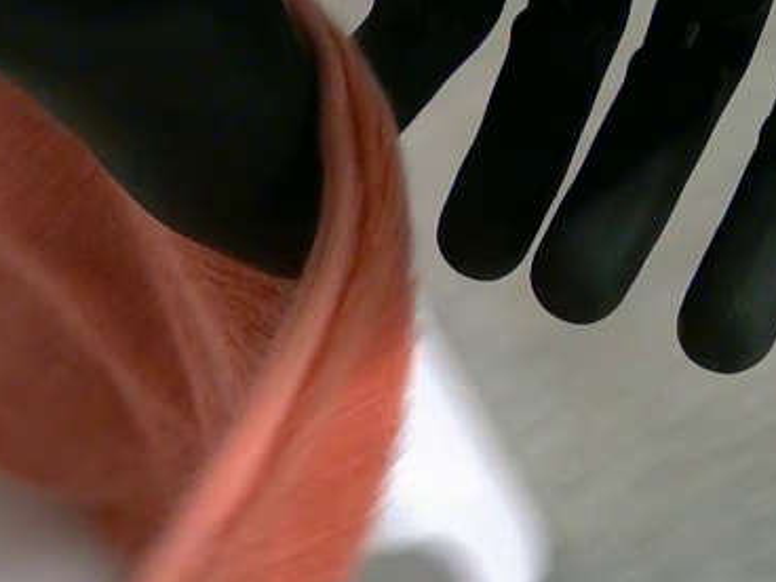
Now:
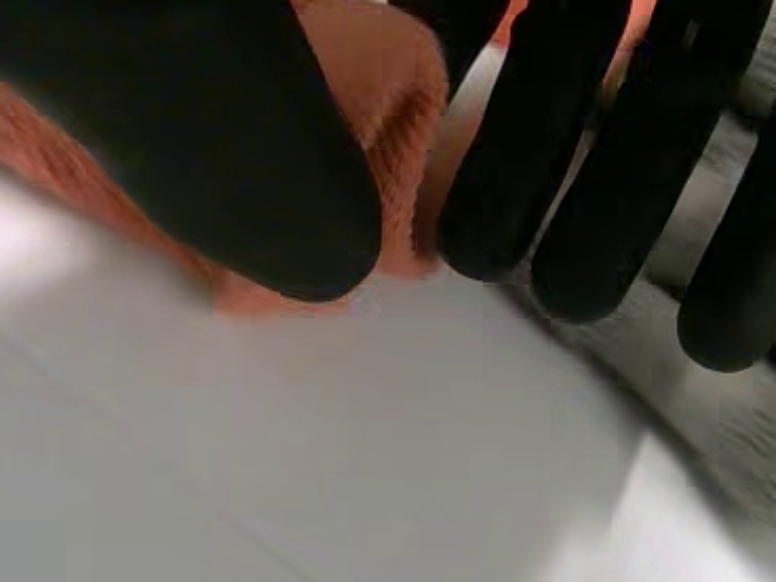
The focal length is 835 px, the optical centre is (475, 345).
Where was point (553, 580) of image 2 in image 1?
out of view
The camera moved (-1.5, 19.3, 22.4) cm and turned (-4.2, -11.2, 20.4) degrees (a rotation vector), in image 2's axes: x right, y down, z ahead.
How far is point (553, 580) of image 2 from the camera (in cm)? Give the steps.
Same point in image 1: out of view, so can't triangulate
Depth by eye ≈ 13.8 cm
